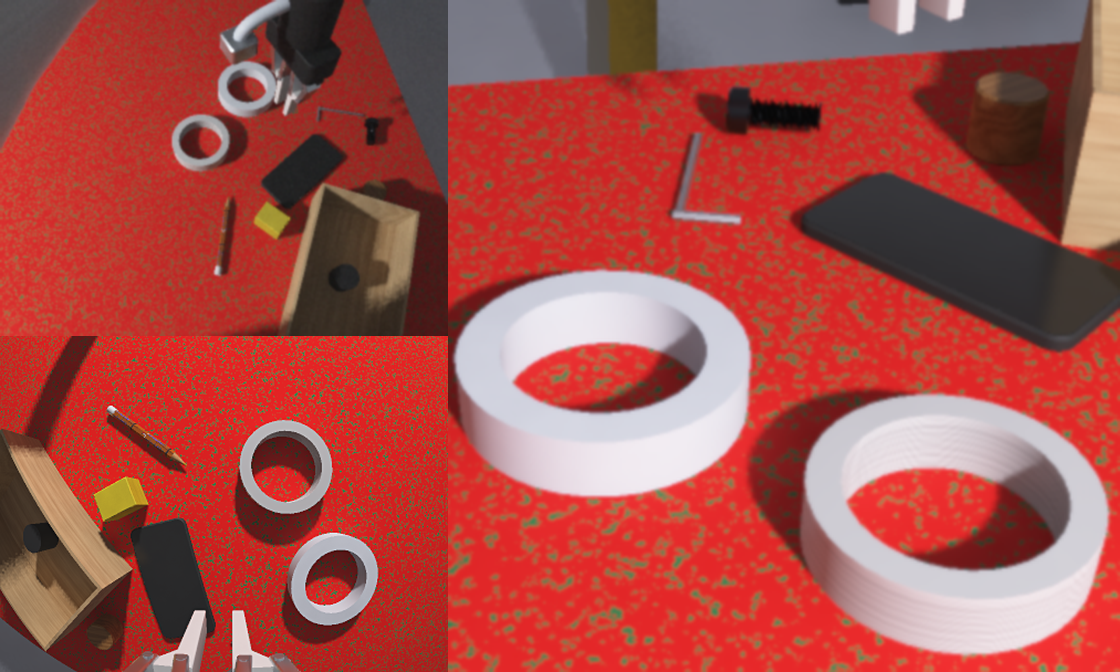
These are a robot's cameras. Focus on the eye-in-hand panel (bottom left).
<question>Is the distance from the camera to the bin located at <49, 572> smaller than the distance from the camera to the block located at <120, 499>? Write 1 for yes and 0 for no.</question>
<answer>0</answer>
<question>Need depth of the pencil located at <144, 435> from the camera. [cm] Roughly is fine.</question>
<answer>28 cm</answer>
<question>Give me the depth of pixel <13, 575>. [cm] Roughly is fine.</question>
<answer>25 cm</answer>
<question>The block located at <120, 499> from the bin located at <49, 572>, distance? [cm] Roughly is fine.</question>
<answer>18 cm</answer>
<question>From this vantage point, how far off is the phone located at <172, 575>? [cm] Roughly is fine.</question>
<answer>28 cm</answer>
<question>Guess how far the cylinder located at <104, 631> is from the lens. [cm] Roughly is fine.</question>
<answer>26 cm</answer>
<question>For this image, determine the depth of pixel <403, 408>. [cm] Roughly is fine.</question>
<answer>27 cm</answer>
